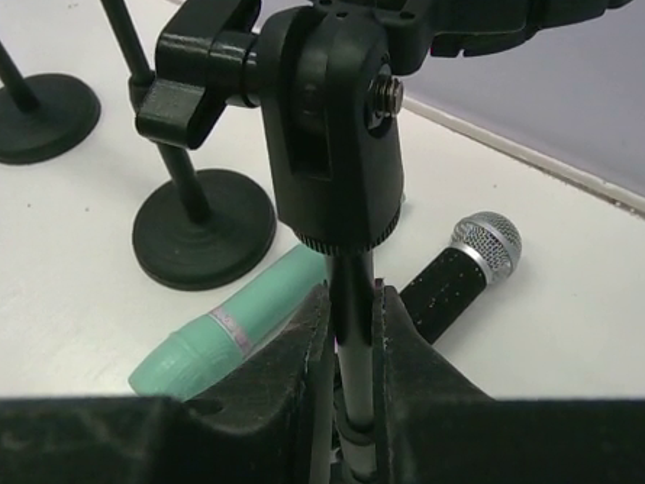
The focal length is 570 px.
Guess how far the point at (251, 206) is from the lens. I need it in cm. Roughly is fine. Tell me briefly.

45 cm or so.

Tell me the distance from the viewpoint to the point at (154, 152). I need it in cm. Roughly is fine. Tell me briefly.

Close to 52 cm.

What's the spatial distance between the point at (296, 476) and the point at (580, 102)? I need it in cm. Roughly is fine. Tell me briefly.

roughly 44 cm

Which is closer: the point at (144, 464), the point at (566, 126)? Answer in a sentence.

The point at (144, 464) is closest.

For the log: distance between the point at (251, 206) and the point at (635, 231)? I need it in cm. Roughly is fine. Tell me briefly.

Around 30 cm, point to point.

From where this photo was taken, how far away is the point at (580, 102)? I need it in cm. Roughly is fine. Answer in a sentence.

I'd estimate 43 cm.

